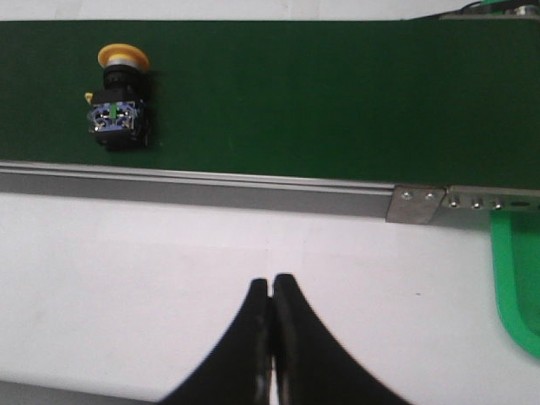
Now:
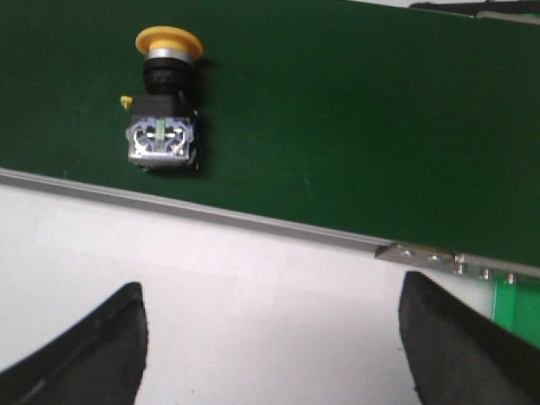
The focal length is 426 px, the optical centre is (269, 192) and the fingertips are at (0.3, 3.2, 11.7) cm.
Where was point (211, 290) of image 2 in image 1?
[247, 261]
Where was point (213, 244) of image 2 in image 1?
[245, 224]
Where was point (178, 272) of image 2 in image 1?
[217, 250]
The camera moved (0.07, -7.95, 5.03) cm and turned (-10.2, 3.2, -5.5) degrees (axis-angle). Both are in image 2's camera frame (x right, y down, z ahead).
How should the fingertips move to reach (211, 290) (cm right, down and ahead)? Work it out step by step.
In image 1: (247, 261)
Lens distortion: small
Corrected for the turn = (247, 261) rotated by (10.2, -3.2, 5.5) degrees = (221, 181)
Disparity in y = 181 - 290 = -109 px
Pixels from centre = 181 - 192 = -11 px
Depth = (focal length * move down - pixels from centre * move ahead) / disparity = (426 * (-7.95) - (-11) * 5.03) / (-109) = (-3386.7 - (-55.33)) / (-109) = -3331.37 / (-109) = 30.6 cm
Right of the camera = (x - centre x) * depth / focal length = (211 - 269) * 30.6 / 426 = -4.2 cm
Down from the camera = (y - centre y) * depth / focal length = (290 - 192) * 30.6 / 426 = 7.0 cm
Offset = (right, down, depth) - fingertips = (-4.2, 7.0, 30.6) - (0.3, 3.2, 11.7) = (-4.5, 3.8, 18.9) cm
If I closed now, would that point be between the fingertips? no
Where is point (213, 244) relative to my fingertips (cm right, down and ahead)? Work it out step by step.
In image 1: (245, 224)
Lens distortion: small
Corrected for the turn = (245, 224) rotated by (10.2, -3.2, 5.5) degrees = (222, 144)
Disparity in y = 144 - 244 = -100 px
Pixels from centre = 144 - 192 = -48 px
Depth = (focal length * move down - pixels from centre * move ahead) / disparity = (426 * (-7.95) - (-48) * 5.03) / (-100) = (-3386.7 - (-241.44)) / (-100) = -3145.26 / (-100) = 31.5 cm
Right of the camera = (x - centre x) * depth / focal length = (213 - 269) * 31.5 / 426 = -4.1 cm
Down from the camera = (y - centre y) * depth / focal length = (244 - 192) * 31.5 / 426 = 3.8 cm
Offset = (right, down, depth) - fingertips = (-4.1, 3.8, 31.5) - (0.3, 3.2, 11.7) = (-4.4, 0.6, 19.8) cm
If I closed now, would that point be between the fingertips? no
